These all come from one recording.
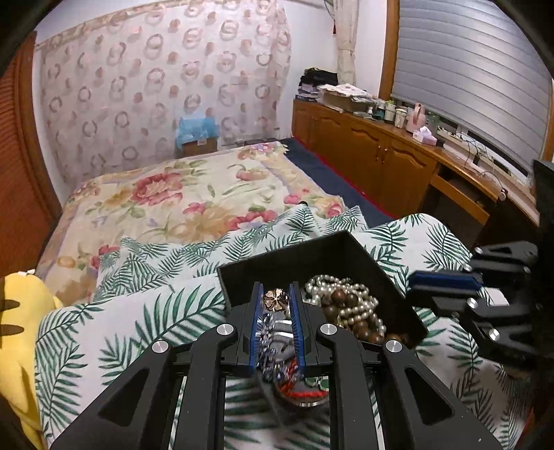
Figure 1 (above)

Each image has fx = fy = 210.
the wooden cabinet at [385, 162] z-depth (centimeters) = 121.7
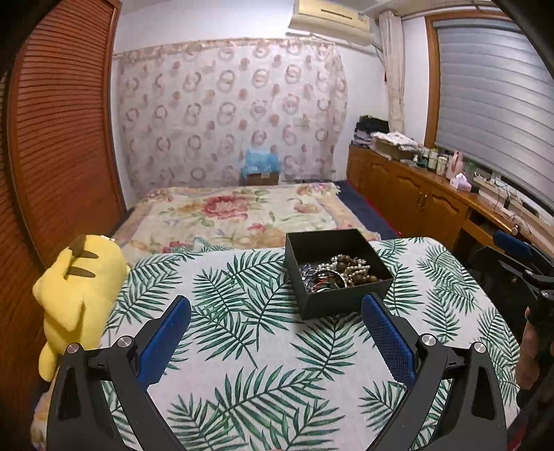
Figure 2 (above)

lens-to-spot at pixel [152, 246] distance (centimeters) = 80.1
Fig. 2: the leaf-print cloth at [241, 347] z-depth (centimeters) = 23.0
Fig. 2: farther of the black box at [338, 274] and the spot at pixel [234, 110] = spot at pixel [234, 110]
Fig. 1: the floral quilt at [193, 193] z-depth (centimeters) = 85.0
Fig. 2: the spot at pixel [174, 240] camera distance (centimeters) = 87.0
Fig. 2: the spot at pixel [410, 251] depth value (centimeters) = 39.1
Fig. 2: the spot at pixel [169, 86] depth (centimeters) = 143.1
